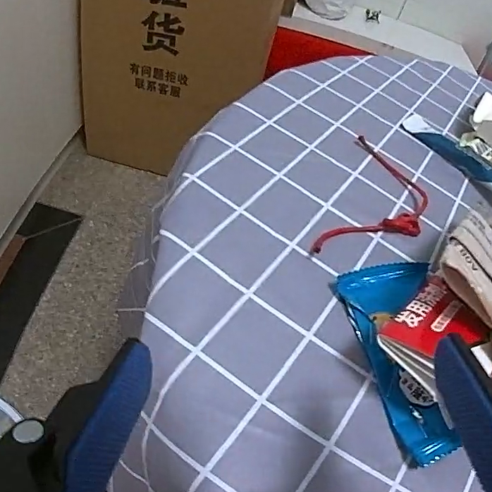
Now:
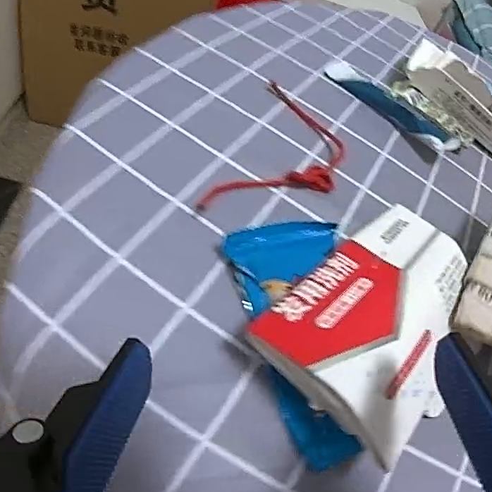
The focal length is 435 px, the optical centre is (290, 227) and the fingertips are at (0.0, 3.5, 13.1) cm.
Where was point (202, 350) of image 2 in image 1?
[324, 371]
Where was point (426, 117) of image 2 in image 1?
[491, 165]
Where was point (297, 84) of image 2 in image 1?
[380, 138]
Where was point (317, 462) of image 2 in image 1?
[420, 461]
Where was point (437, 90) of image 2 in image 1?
out of view
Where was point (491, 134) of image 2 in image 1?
out of view
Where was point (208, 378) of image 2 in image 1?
[331, 394]
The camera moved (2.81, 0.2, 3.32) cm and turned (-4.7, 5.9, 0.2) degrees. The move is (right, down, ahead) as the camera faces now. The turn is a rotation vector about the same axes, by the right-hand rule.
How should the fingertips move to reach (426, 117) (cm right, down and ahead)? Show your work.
Match in image 1: (491, 165)
Lens distortion: too large to triangulate
Estimated depth ≈ 28.4 cm
Right of the camera ≈ 9.4 cm
Down from the camera ≈ -7.6 cm
From the fingertips = (right, down, depth) - fingertips = (9.4, -7.6, 28.4) - (0.0, 3.5, 13.1) = (9.4, -11.1, 15.3) cm
Between the fingers? no
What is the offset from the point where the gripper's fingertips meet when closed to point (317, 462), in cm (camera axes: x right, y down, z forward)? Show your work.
Match in image 1: (420, 461)
Lens distortion: too large to triangulate
Estimated depth ≈ 13.6 cm
Right of the camera ≈ 0.9 cm
Down from the camera ≈ 8.2 cm
From the fingertips = (right, down, depth) - fingertips = (0.9, 8.2, 13.6) - (0.0, 3.5, 13.1) = (0.9, 4.7, 0.5) cm
Between the fingers? no
